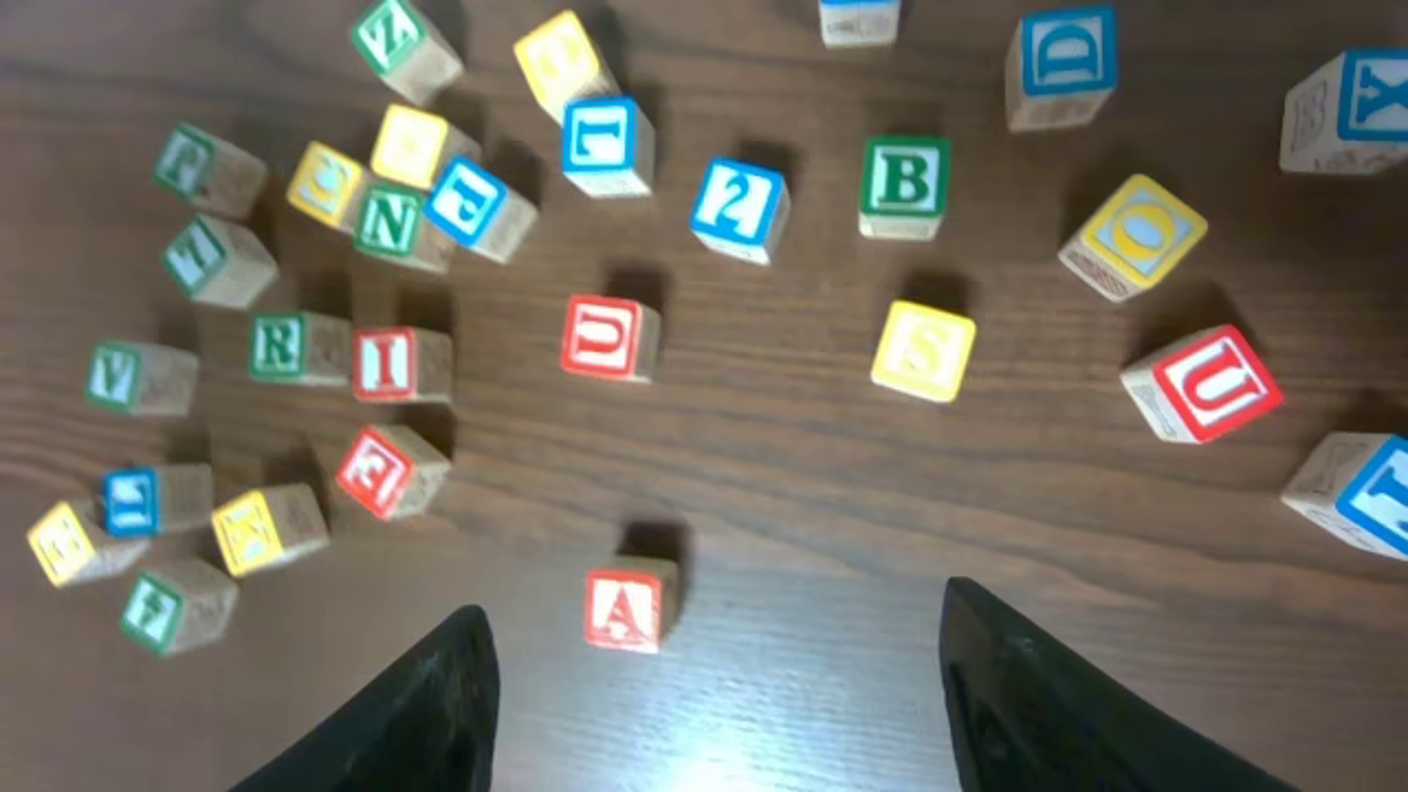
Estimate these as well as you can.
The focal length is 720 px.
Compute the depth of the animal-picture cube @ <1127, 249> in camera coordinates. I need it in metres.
Maybe 0.241 m.
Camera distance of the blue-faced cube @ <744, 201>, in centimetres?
27.2 cm.
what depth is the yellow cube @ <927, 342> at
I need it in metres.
0.255 m or so.
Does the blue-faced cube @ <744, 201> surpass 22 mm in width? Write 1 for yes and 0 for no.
1
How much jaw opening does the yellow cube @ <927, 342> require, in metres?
Probably around 0.030 m.
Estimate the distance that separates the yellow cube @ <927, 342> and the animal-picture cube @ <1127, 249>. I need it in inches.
It comes to 2.9 in.
